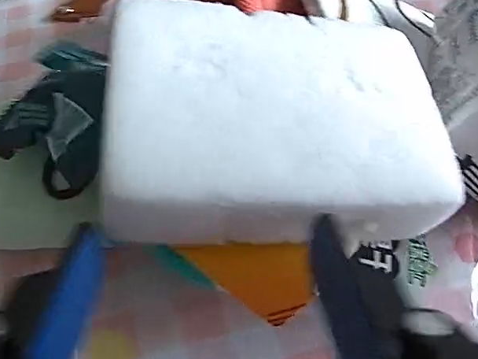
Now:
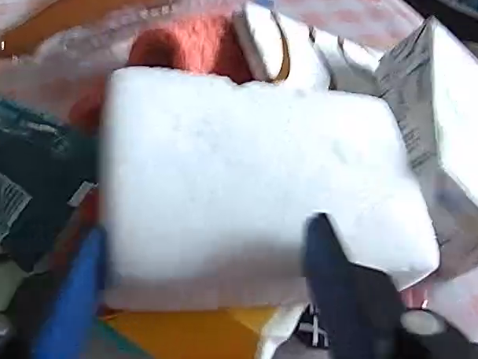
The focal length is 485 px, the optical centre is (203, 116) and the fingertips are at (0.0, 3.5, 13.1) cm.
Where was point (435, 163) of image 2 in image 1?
out of view
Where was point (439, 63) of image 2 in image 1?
out of view
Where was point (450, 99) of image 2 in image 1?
out of view
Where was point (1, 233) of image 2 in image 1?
[67, 167]
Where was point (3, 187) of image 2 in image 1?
[72, 116]
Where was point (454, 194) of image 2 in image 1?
out of view
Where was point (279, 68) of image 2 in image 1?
[337, 15]
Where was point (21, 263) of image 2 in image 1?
[85, 197]
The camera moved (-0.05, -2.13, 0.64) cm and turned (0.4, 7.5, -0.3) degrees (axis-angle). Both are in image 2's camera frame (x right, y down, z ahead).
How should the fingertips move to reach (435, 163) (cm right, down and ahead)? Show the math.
In image 1: out of view, so can't triangulate
Depth by eye ≈ 15.0 cm
Right of the camera ≈ 7.8 cm
Down from the camera ≈ 1.6 cm
From the fingertips = (right, down, depth) - fingertips = (7.8, 1.6, 15.0) - (0.0, 3.5, 13.1) = (7.8, -1.9, 1.9) cm
Between the fingers? no
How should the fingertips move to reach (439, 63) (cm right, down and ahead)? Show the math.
In image 1: out of view, so can't triangulate
Depth by eye ≈ 19.5 cm
Right of the camera ≈ 10.4 cm
Down from the camera ≈ -2.3 cm
From the fingertips = (right, down, depth) - fingertips = (10.4, -2.3, 19.5) - (0.0, 3.5, 13.1) = (10.4, -5.8, 6.4) cm
Between the fingers? no
